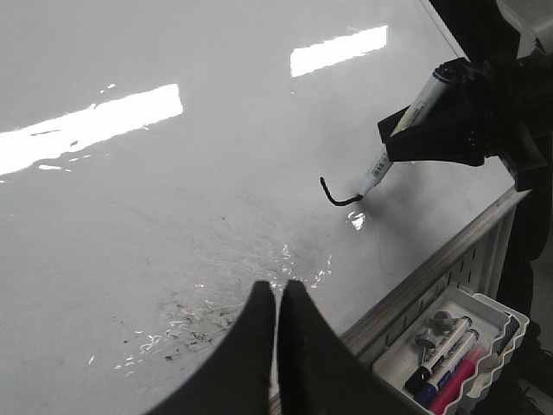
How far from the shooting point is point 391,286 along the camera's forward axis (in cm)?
37.8

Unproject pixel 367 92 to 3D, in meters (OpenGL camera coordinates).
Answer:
(0.097, 0.105, -0.456)

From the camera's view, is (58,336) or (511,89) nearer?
(58,336)

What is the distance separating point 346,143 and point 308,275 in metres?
0.141

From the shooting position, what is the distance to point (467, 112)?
31.9 cm

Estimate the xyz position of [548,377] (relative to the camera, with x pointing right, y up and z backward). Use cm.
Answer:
(77.6, -53.5, -122.6)

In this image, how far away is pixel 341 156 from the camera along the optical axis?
0.404 meters

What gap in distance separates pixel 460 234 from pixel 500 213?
0.257ft

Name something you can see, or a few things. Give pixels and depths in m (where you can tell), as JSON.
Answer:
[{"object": "marker", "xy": [418, 105], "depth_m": 0.338}, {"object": "white tray", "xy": [488, 303]}]

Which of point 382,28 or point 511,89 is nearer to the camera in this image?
point 511,89

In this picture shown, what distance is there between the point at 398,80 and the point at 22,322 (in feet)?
1.401

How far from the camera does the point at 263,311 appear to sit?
0.304ft

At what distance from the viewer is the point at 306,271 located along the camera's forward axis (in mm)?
337

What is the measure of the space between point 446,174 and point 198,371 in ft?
1.501

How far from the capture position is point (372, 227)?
1.288ft

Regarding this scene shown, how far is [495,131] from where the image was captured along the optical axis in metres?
0.313

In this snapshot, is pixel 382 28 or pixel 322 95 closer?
pixel 322 95

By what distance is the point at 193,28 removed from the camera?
1.182ft
